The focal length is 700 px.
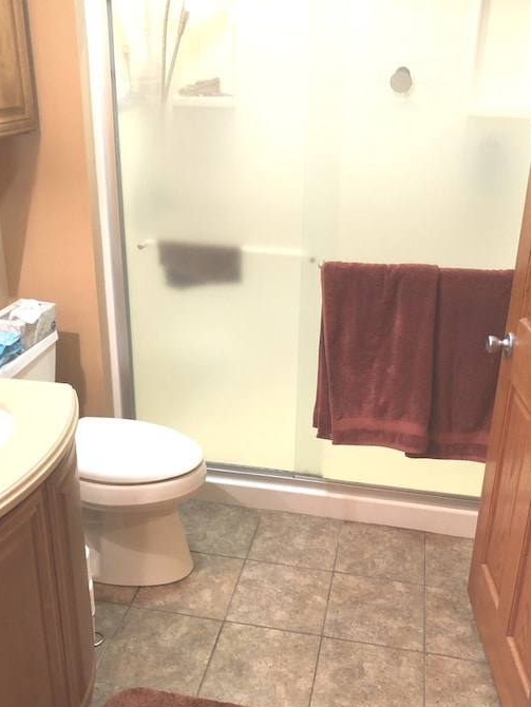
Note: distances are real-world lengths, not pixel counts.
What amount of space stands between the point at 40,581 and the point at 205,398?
1.36 m

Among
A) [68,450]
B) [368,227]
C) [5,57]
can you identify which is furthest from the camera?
[368,227]

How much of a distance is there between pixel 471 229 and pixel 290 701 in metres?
1.47

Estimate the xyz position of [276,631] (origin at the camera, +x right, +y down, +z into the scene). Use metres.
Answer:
(0.03, 0.80, 2.01)

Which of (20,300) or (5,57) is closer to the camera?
(5,57)

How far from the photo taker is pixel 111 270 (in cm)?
243

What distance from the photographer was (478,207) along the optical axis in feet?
7.16

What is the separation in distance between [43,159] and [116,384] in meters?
0.83

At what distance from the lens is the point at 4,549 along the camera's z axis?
1.20 m

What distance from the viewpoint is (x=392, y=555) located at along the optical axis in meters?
2.33

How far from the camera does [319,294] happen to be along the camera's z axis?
237 centimetres

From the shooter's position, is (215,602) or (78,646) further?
(215,602)

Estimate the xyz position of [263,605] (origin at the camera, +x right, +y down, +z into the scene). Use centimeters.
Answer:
(-1, 76, 210)

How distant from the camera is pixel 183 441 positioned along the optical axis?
2.16 meters

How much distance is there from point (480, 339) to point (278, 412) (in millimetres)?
836

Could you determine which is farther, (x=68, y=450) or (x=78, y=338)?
(x=78, y=338)

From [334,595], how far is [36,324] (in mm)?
1228

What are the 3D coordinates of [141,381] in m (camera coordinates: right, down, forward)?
(-0.46, 0.11, 2.63)

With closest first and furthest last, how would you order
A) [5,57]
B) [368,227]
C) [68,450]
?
[68,450], [5,57], [368,227]

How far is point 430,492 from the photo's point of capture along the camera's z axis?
2452 millimetres

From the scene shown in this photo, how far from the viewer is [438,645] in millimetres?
1957

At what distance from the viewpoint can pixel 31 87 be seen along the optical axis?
2062 millimetres

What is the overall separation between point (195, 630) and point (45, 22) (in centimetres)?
179
